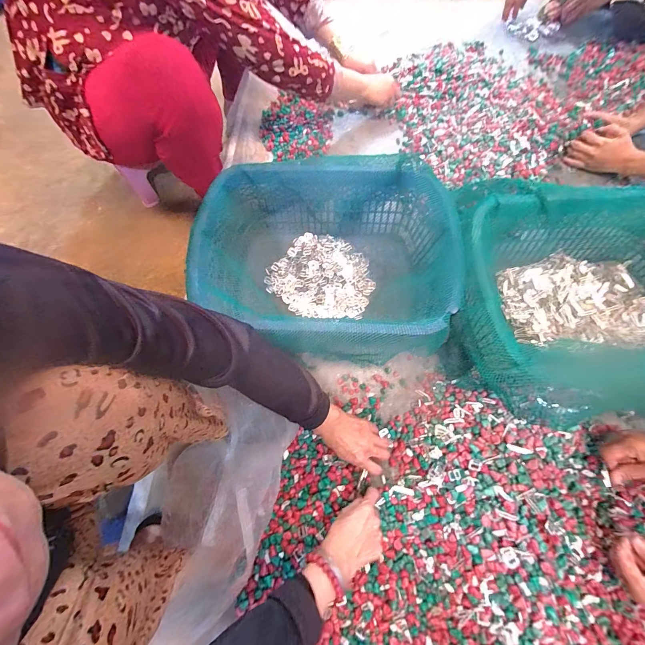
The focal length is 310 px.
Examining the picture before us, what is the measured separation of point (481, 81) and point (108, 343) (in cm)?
104.4

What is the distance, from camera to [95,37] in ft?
1.850

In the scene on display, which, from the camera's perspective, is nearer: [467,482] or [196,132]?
[467,482]

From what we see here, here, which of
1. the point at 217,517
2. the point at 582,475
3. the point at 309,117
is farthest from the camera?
the point at 309,117

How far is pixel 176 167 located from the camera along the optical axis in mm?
642

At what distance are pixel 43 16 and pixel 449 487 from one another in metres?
1.074

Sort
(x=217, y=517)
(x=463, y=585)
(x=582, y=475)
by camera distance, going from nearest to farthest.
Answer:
(x=217, y=517) → (x=463, y=585) → (x=582, y=475)

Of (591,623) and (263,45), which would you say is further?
(263,45)

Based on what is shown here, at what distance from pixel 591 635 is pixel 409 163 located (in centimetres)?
80.7

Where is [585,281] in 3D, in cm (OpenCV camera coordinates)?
(54.2, -8.5, 63.4)

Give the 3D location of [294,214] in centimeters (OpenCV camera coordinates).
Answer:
(-6.2, -24.0, 68.5)

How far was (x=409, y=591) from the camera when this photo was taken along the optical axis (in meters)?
0.492

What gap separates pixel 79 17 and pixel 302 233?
21.23 inches

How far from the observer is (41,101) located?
653mm

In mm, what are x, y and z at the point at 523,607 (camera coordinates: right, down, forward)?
(286, 406, 439)

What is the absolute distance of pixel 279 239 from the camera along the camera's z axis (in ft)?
2.387

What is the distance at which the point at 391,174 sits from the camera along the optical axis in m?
0.598

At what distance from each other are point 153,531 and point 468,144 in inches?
40.93

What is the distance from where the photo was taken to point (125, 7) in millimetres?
540

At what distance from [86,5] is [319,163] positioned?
472mm

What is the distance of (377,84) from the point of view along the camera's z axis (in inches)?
30.74

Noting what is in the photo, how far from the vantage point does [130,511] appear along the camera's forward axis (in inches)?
22.02

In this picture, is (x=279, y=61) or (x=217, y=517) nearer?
(x=217, y=517)
